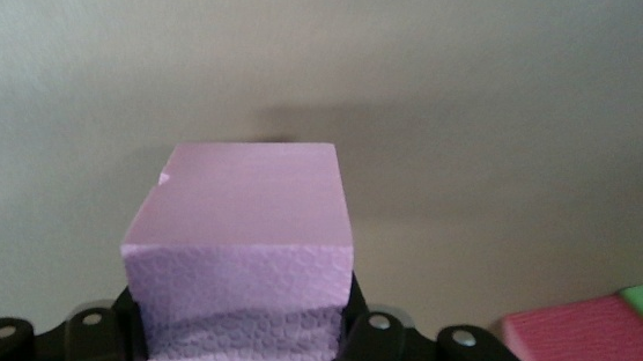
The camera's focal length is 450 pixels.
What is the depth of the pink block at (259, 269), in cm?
11.9
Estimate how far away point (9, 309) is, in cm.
24.9
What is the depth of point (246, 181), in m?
0.15
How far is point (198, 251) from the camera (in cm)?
11.6
